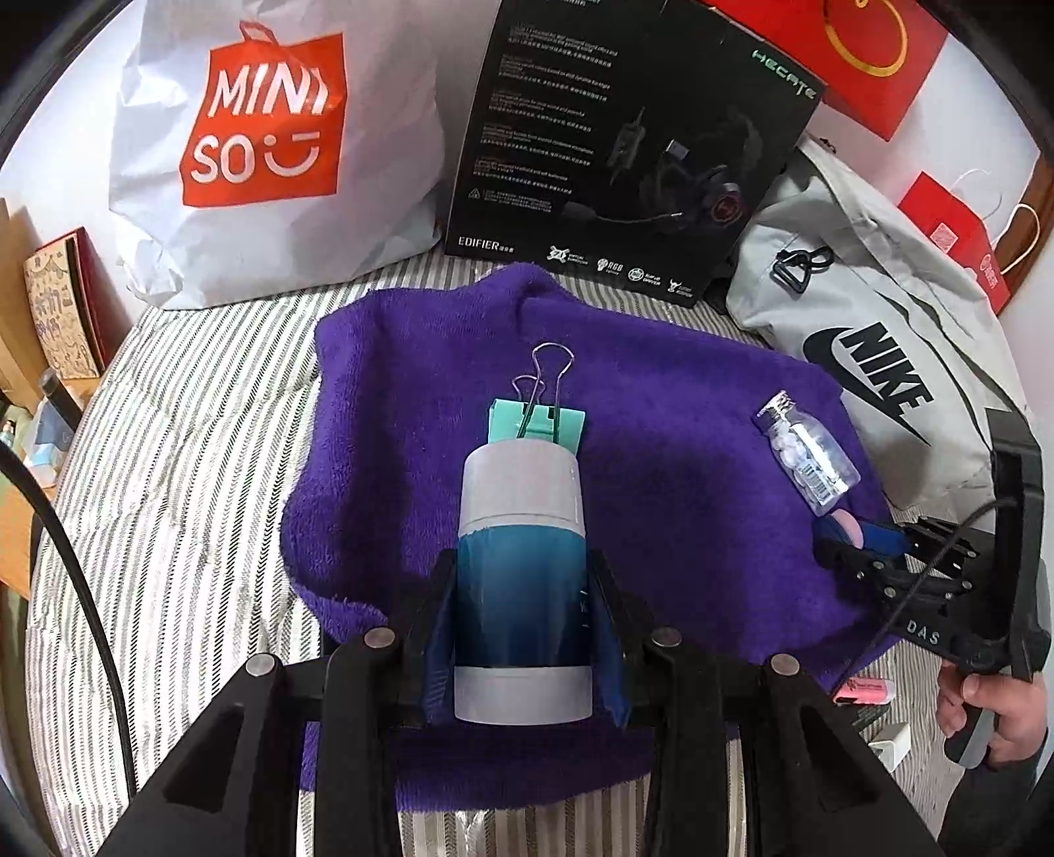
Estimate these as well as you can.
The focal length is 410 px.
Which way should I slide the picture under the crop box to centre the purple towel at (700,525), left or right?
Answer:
left
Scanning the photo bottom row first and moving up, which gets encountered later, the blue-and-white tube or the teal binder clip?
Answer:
the teal binder clip
